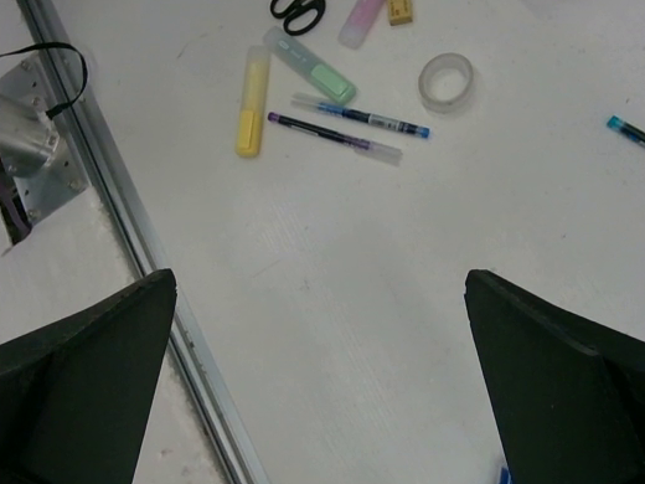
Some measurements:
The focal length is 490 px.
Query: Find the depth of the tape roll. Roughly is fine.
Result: about 45 cm
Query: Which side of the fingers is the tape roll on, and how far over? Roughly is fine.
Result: 12 cm to the right
